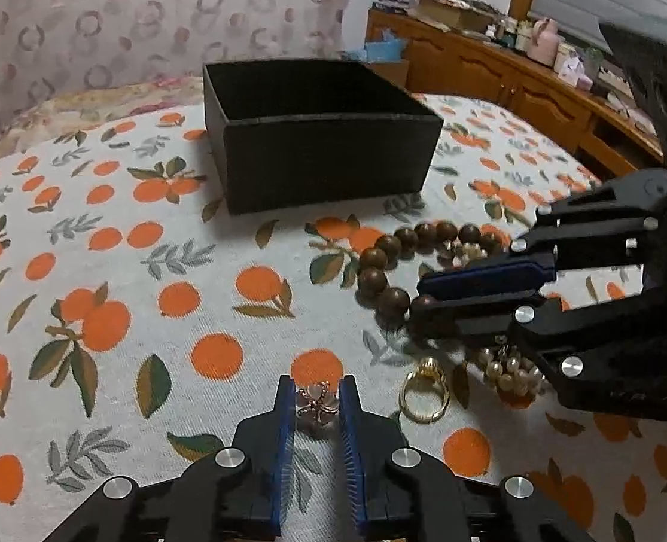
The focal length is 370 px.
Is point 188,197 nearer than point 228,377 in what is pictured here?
No

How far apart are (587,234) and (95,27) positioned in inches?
83.62

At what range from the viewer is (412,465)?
7.3 centimetres

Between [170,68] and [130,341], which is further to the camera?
[170,68]

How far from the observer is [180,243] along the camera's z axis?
18.0 cm

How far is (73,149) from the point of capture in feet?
0.803

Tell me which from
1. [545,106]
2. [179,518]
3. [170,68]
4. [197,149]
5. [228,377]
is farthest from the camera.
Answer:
[170,68]

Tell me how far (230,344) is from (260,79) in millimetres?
214

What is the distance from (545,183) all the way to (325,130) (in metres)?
0.236

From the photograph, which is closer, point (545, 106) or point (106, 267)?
point (106, 267)

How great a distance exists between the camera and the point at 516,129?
0.395m

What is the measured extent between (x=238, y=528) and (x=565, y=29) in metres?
2.142

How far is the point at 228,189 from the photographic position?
0.186m

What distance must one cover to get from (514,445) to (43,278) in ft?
0.791

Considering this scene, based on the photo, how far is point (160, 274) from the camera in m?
0.164

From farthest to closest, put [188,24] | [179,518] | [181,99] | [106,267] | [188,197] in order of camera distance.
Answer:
[188,24] > [181,99] > [188,197] > [106,267] > [179,518]

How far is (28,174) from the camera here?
21.6 cm

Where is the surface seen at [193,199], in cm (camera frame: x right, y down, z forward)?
(-8.3, -4.4, 20.7)

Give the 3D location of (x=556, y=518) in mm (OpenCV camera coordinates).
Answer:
(46, 49, 51)

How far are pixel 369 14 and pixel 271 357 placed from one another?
243.2 cm

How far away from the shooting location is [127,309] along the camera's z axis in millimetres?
147

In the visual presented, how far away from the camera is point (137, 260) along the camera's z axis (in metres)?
0.168

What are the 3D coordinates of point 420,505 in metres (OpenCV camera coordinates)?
(0.018, 0.046, 0.061)
